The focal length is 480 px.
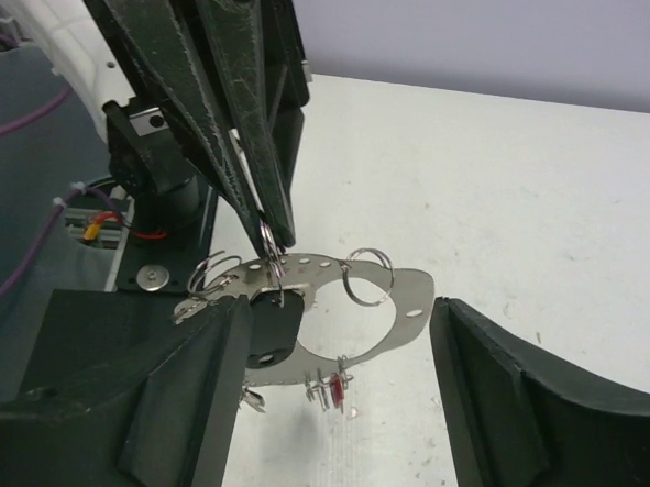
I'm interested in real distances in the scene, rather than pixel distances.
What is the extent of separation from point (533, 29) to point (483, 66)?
3.25 inches

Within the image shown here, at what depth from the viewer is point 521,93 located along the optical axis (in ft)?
2.413

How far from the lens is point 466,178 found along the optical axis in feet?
1.990

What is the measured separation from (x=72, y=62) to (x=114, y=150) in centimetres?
7.5

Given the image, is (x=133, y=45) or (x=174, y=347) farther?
(x=133, y=45)

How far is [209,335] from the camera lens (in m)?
0.111

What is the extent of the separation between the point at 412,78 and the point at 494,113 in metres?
0.132

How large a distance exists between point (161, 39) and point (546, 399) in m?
0.144

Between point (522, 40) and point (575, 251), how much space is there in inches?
12.29

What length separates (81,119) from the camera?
0.581 meters

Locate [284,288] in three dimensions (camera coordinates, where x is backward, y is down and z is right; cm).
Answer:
(-15.9, 1.5, -1.3)

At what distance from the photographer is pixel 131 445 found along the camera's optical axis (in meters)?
0.070

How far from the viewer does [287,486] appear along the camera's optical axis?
385mm

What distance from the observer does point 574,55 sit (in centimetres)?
67.6

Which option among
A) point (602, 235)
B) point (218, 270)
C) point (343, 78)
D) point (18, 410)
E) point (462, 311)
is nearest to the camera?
point (18, 410)

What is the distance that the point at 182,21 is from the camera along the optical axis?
0.153 m

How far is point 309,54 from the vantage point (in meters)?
0.689

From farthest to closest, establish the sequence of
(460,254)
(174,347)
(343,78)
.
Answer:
(343,78), (460,254), (174,347)

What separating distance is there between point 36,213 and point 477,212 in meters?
0.487

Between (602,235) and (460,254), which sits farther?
(602,235)

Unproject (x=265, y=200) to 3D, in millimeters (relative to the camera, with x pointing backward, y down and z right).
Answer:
(-155, -14, -19)

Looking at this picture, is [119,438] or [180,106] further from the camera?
[180,106]

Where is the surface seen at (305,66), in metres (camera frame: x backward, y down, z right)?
(-0.205, -0.076, -0.008)
